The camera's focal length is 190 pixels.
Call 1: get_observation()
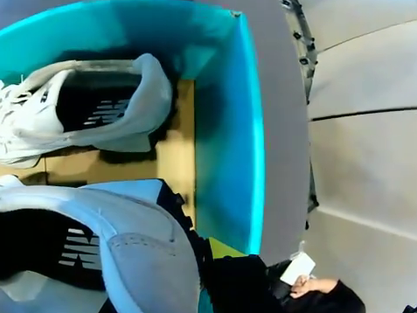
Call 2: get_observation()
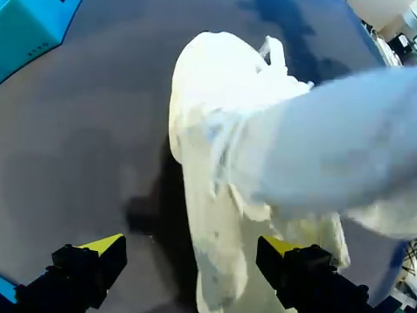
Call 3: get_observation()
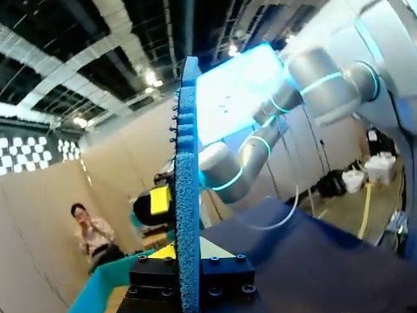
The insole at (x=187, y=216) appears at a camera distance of 61 mm.
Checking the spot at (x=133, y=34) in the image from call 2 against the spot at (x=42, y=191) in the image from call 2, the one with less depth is the spot at (x=42, y=191) in the image from call 2.
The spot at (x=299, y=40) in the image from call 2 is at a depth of 206 mm.
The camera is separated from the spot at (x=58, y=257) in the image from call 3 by 1333 mm.
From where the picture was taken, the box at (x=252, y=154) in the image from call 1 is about 123 mm away.
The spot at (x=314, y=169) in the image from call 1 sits 1244 mm from the camera.
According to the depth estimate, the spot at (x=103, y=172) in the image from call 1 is 206 mm from the camera.
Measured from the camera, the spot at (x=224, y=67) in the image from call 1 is 155 mm away.
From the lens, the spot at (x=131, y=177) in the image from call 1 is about 218 mm away.
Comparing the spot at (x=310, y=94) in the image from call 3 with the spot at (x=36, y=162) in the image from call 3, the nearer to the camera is the spot at (x=310, y=94) in the image from call 3.
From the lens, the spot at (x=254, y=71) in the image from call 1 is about 121 mm away.
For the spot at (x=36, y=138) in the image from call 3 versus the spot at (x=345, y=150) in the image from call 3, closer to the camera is the spot at (x=345, y=150) in the image from call 3.
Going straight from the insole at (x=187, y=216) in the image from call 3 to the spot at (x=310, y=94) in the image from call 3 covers 397 mm.
